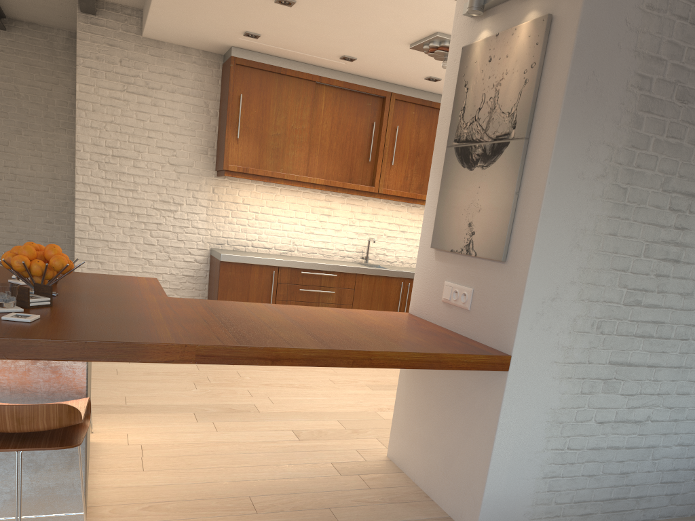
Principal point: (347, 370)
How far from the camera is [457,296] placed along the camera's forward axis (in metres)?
3.03

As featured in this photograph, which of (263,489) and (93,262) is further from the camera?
(93,262)

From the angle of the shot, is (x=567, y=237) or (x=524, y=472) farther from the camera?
(x=524, y=472)

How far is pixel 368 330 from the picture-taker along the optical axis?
9.15ft

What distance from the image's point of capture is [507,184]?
2.63 meters

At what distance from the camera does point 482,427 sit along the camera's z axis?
281 centimetres

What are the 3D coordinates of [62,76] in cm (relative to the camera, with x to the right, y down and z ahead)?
(-325, -334, 673)

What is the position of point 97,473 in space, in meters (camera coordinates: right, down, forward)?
(-1.28, 0.52, 3.02)

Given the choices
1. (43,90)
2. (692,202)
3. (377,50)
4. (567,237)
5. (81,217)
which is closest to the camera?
(567,237)

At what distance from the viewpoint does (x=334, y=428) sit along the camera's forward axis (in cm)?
410

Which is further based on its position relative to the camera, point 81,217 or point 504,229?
point 81,217

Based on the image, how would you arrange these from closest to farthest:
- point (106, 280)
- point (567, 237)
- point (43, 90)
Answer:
point (567, 237)
point (106, 280)
point (43, 90)

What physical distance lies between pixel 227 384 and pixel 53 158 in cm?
418

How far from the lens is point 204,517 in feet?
8.98

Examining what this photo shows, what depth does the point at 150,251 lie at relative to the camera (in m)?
6.14

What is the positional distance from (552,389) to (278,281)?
153 inches

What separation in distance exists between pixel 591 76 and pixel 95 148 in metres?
4.86

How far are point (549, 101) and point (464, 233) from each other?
706 millimetres

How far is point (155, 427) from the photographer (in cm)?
371

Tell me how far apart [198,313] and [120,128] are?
4.03 m

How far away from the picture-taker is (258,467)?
10.9ft

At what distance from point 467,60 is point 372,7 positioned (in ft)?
4.93

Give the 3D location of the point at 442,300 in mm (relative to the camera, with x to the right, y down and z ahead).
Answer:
(504, -372, 3151)
